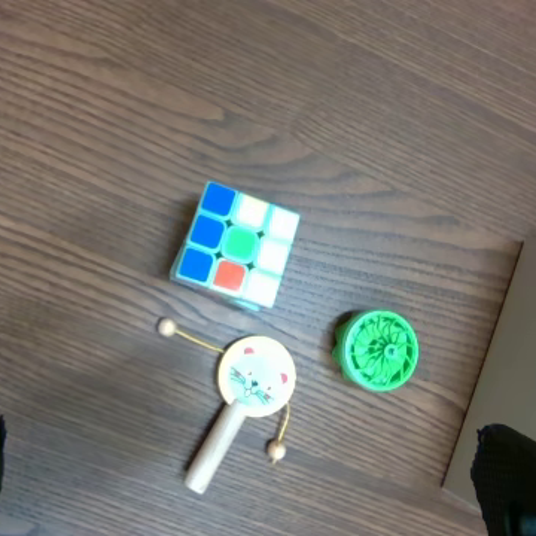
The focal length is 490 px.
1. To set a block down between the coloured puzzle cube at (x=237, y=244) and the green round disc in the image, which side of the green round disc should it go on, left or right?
Left
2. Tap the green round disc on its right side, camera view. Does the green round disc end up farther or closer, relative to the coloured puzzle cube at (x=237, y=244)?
Closer
